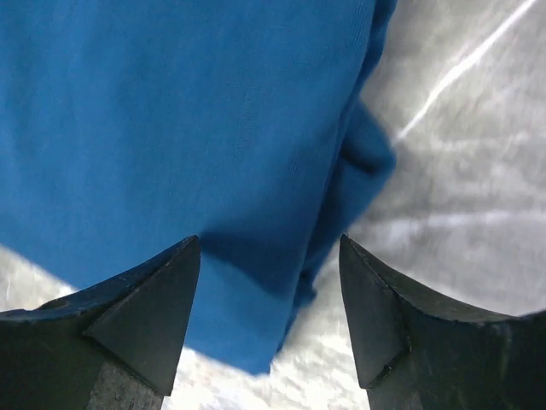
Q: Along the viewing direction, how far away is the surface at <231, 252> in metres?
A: I'd say 0.151 metres.
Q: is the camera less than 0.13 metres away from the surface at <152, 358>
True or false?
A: true
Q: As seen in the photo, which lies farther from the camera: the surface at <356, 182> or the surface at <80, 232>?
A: The surface at <80, 232> is further.
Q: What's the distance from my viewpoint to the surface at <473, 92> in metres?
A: Roughly 0.109 metres.
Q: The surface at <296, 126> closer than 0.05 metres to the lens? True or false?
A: false
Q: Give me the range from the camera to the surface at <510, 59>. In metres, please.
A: I'd estimate 0.101 metres.
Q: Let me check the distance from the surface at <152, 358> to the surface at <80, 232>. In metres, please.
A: Roughly 0.124 metres.
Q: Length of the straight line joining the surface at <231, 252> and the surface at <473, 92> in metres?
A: The distance is about 0.111 metres.
